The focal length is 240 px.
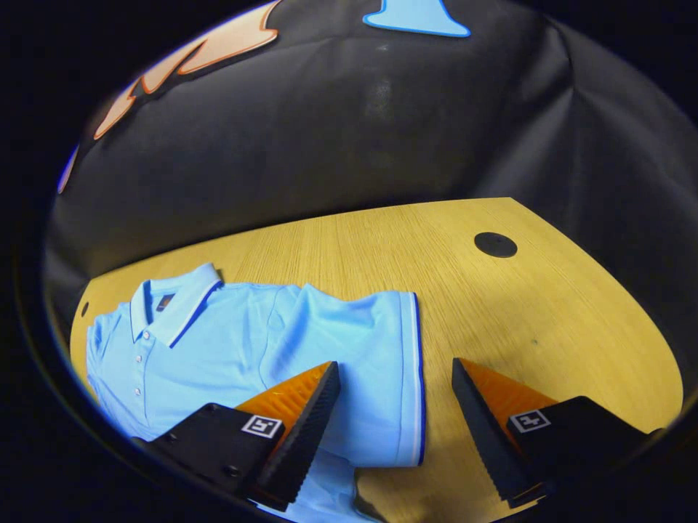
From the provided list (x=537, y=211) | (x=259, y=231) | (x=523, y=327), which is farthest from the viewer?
(x=537, y=211)

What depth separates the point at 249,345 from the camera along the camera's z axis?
16.9cm

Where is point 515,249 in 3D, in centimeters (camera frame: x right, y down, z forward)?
(19.2, -1.8, 22.0)

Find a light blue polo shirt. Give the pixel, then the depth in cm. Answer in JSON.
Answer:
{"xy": [234, 348], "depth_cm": 16.7}

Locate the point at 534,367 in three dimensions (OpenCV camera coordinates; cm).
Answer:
(12.8, 8.8, 11.1)

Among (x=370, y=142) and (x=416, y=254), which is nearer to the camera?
(x=416, y=254)

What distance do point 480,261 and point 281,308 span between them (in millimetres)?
202

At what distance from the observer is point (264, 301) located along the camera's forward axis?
20.4cm

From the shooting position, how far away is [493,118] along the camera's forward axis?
26.1 cm

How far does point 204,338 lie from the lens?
0.580 ft

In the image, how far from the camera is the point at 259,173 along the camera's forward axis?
0.28m

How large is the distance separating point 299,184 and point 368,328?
9.27 inches

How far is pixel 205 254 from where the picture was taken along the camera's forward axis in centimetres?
29.8

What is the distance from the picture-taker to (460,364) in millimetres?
116

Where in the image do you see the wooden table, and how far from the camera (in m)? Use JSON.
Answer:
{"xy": [510, 311], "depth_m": 0.156}

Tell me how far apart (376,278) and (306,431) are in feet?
0.53

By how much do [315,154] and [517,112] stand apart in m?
0.37

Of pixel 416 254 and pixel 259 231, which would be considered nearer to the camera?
pixel 416 254

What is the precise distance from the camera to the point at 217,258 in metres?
0.28
